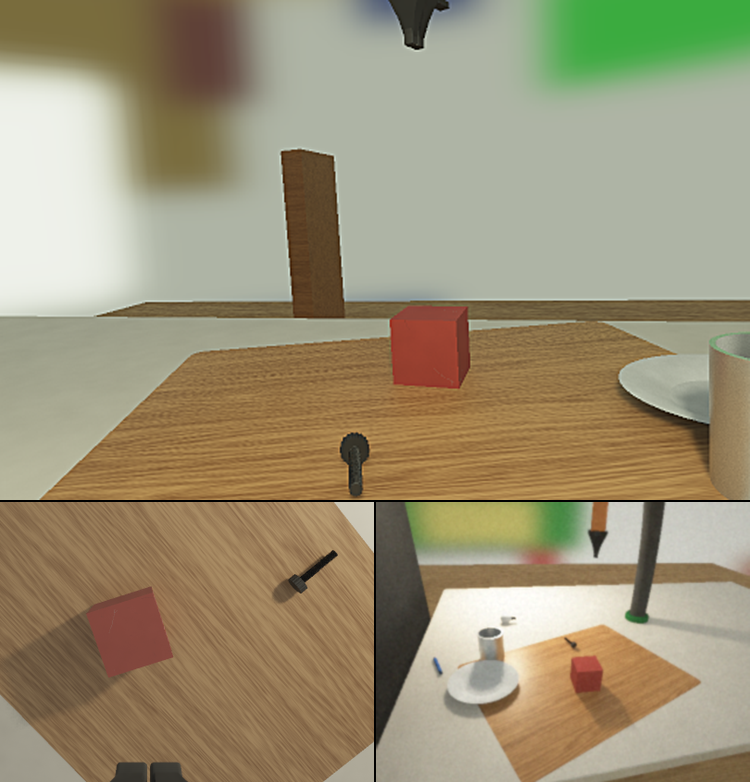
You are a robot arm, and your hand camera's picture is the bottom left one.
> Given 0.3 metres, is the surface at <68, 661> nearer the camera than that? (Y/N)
N
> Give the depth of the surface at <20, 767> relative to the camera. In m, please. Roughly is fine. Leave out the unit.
0.45
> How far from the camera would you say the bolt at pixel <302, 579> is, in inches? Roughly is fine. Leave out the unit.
16
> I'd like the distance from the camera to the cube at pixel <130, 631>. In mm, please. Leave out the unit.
368
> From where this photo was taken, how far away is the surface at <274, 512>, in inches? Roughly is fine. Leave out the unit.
16
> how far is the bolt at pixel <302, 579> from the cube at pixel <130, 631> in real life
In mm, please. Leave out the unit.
179
